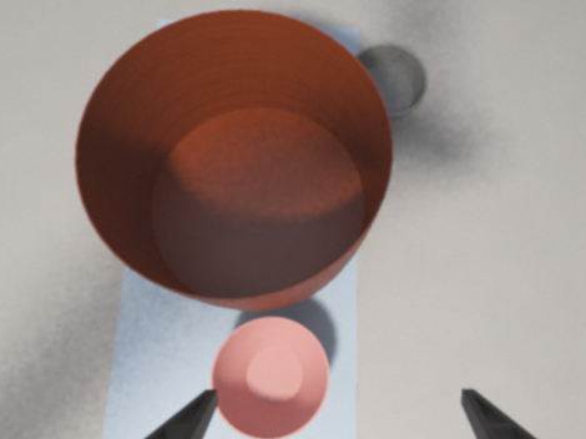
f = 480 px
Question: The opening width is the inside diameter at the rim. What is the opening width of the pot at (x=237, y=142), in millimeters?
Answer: about 209 mm

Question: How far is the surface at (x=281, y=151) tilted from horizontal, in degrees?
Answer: about 0°

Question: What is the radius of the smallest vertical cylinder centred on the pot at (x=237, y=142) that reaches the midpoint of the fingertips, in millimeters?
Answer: about 163 mm

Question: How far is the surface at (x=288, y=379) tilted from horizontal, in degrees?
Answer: about 0°

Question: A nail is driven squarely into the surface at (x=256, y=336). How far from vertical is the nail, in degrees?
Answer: about 65°

